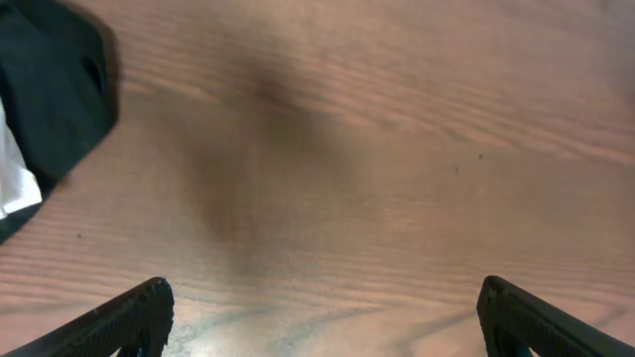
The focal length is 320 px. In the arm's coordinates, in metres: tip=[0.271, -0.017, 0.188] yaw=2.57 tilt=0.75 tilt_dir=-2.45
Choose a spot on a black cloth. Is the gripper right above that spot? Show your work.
Black cloth: at (54, 85)
Where the gripper would land: (258, 271)
Error right in the image ≈ -0.161 m
Error up in the image ≈ 0.133 m
Image right, in the arm's axes = (cos(yaw), sin(yaw)) = (cos(2.57), sin(2.57)) = (-0.841, 0.541)
Image up, in the arm's axes = (-sin(yaw), cos(yaw)) = (-0.541, -0.841)
Move = error right · image right + error up · image up = -0.161 · (-0.841, 0.541) + 0.133 · (-0.541, -0.841) = (0.063, -0.199) m
Target = tip + move = (0.271, -0.017) + (0.063, -0.199) = (0.334, -0.216) m
Distance to move = √(0.063² + (-0.199)²) = 0.209 m
Lined up (within 0.02 m)? 0.209 ≥ 0.02, so no
